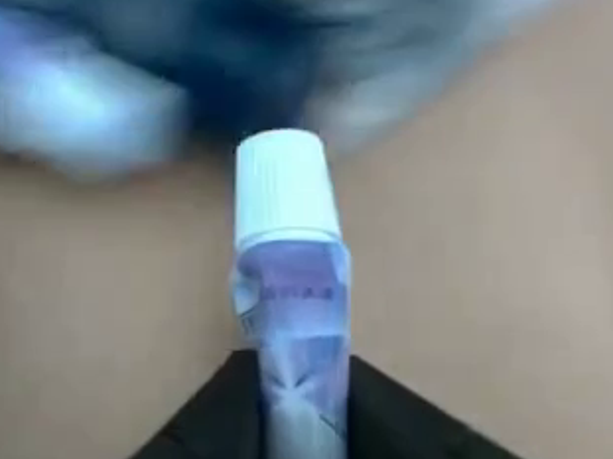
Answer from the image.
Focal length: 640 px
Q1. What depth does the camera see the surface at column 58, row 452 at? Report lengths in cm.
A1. Maybe 9.3 cm.

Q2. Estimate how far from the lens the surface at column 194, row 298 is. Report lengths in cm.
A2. Depth: 11.0 cm.

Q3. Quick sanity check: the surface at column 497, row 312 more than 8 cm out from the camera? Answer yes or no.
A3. Yes.

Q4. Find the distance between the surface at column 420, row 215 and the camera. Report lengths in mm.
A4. About 129 mm.

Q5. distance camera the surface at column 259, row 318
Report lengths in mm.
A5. Estimated at 91 mm.

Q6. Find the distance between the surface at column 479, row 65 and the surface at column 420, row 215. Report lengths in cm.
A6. Estimated: 4.3 cm.

